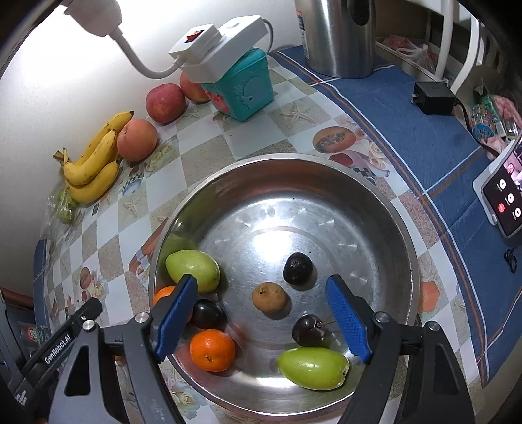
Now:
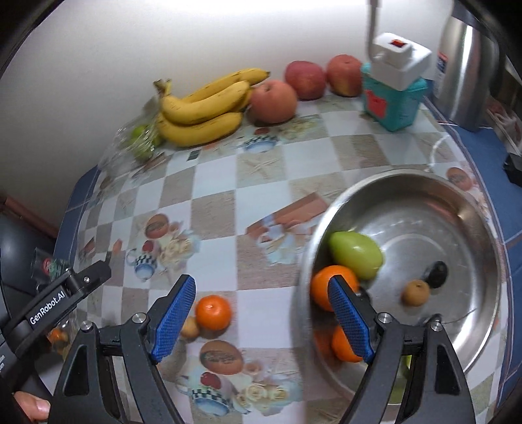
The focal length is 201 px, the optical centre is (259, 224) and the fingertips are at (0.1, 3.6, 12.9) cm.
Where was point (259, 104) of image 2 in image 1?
[122, 149]
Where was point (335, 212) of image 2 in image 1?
[164, 235]
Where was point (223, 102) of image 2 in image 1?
[99, 157]
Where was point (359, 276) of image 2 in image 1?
[201, 290]
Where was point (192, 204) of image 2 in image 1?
[98, 254]
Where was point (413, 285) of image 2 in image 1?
[256, 292]
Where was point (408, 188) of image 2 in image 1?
[247, 180]
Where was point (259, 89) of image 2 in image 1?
[121, 134]
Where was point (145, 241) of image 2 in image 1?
[81, 292]
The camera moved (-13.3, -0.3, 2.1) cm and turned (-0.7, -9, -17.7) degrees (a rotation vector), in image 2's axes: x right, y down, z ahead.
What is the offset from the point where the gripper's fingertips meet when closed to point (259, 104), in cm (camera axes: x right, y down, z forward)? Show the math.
Match in image 1: (122, 149)
Lens distortion: too large to triangulate
Depth ≈ 25.5 cm
Right of the camera ≈ -0.1 cm
Down from the camera ≈ -17.5 cm
Offset = (right, down, depth) - fingertips = (-0.1, -17.5, 25.5) - (0.1, 3.6, 12.9) = (-0.2, -21.1, 12.6) cm
Between the fingers? no
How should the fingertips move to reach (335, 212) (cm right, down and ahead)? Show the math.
Match in image 1: (164, 235)
Lens distortion: too large to triangulate
Depth ≈ 17.3 cm
Right of the camera ≈ 6.9 cm
Down from the camera ≈ -1.1 cm
Offset = (right, down, depth) - fingertips = (6.9, -1.1, 17.3) - (0.1, 3.6, 12.9) = (6.8, -4.7, 4.4) cm
Between the fingers? no
